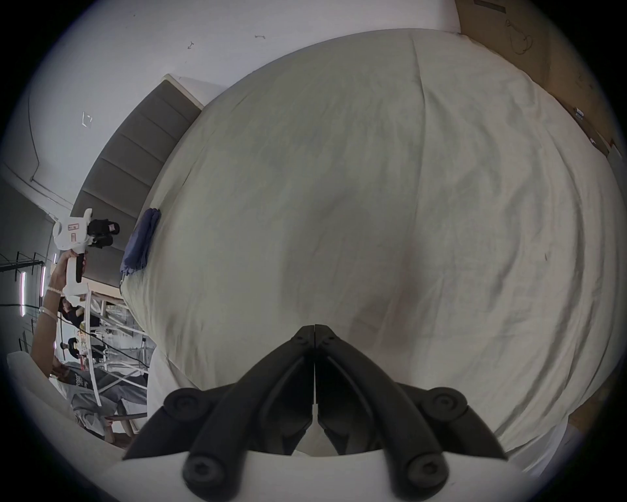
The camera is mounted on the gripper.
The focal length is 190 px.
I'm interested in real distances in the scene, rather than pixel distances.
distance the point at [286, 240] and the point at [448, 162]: 174 mm.
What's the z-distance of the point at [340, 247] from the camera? 150 mm.
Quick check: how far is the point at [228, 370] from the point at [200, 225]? 209 mm.
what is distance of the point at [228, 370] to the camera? 158 mm.
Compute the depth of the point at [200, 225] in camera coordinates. 252 mm.
